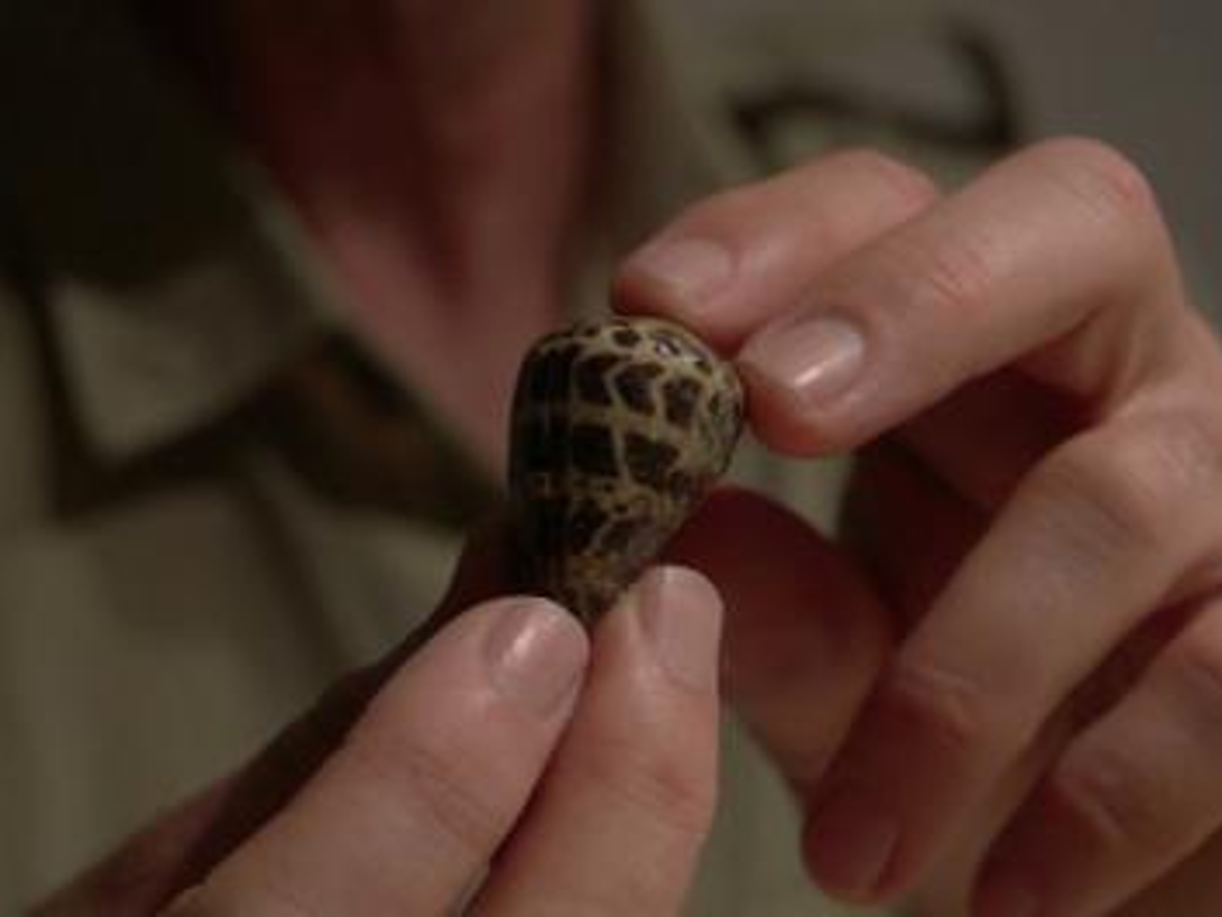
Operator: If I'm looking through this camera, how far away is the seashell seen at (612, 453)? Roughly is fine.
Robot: 276 millimeters.
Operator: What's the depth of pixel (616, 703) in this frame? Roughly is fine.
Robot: 270 millimeters.
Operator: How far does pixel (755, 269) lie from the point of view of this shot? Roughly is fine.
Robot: 302 millimeters.
